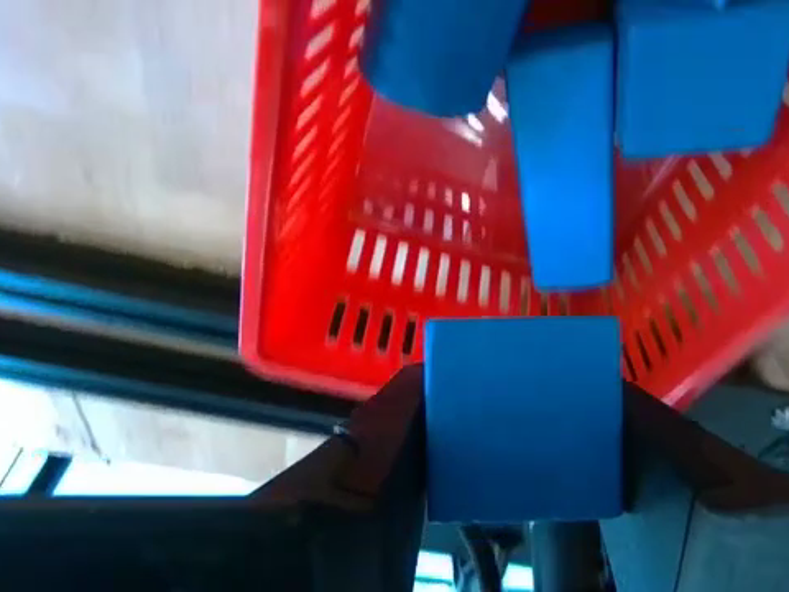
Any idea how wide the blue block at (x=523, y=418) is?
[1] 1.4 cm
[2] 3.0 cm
2
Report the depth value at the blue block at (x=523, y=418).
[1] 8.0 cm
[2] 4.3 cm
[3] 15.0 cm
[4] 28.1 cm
1
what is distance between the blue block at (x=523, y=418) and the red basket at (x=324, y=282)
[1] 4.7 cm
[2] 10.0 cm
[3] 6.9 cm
2
